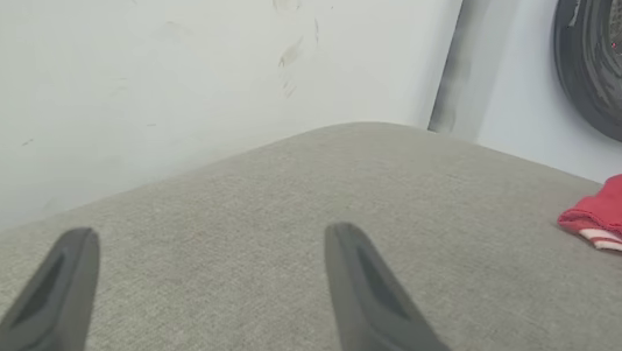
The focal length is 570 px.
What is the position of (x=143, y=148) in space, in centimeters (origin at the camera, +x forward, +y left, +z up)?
(58.6, 17.6, 2.9)

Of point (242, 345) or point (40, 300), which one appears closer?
point (40, 300)

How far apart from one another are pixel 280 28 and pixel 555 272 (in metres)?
0.470

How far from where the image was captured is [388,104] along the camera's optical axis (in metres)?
0.973

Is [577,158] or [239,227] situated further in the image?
[577,158]

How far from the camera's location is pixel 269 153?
0.470 m

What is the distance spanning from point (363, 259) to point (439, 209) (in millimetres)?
308

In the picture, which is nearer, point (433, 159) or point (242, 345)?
point (242, 345)

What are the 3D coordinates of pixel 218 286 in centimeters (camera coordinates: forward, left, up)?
(26.8, 4.5, -5.3)

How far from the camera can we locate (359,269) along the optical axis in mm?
94

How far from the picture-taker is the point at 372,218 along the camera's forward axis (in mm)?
363

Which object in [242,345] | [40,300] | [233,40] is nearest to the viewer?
[40,300]

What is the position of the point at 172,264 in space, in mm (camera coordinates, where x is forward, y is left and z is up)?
(282, 70, -45)

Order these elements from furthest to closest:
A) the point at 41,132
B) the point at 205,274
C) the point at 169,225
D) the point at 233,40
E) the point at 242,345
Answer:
1. the point at 233,40
2. the point at 41,132
3. the point at 169,225
4. the point at 205,274
5. the point at 242,345

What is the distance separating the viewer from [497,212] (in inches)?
15.88

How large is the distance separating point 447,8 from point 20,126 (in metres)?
0.758

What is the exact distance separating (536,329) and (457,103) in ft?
2.707

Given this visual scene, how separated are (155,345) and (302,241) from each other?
0.118 metres

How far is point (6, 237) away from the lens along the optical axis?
300 millimetres

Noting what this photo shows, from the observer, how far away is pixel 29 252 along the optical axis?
0.927 ft

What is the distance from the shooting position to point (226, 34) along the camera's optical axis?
63.4 centimetres

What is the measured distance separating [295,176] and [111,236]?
153 mm

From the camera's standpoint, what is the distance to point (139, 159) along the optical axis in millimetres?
585
